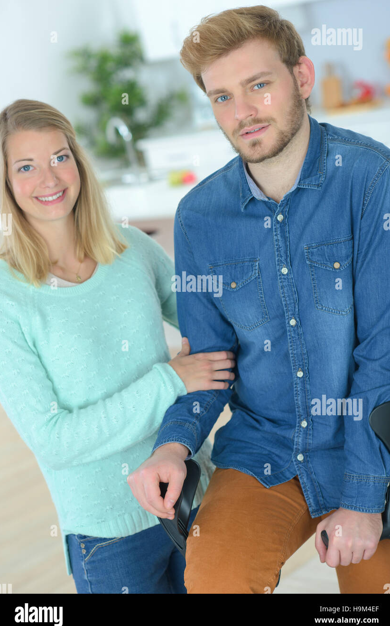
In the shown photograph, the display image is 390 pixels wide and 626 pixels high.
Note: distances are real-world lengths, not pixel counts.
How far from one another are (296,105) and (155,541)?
100 cm

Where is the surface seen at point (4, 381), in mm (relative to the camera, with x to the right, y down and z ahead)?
(-388, 140, 1372)

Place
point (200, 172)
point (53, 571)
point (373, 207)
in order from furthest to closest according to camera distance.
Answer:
point (200, 172) > point (53, 571) > point (373, 207)

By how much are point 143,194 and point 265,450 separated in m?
2.33

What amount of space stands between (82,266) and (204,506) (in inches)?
23.8

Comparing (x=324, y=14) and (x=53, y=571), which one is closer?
(x=53, y=571)

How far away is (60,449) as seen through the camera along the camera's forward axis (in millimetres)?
1380

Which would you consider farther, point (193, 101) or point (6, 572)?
point (193, 101)

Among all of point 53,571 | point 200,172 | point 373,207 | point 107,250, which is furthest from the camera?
point 200,172

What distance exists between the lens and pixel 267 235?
1392 mm

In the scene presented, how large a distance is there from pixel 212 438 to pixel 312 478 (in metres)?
1.71

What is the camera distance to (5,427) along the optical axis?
372 centimetres

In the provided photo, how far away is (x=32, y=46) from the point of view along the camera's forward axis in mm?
6129

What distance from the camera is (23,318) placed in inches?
54.8

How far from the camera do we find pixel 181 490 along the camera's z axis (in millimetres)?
1256

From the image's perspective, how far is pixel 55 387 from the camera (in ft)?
4.76

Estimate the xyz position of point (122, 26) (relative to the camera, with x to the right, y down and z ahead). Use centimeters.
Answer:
(-71, -278, 649)

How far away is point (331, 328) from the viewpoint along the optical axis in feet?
4.40

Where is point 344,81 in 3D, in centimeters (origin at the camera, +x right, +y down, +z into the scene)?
(124, -193, 555)

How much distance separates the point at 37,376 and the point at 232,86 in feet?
2.32

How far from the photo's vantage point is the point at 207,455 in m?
1.60

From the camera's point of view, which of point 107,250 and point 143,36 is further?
point 143,36

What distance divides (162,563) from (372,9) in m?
4.95
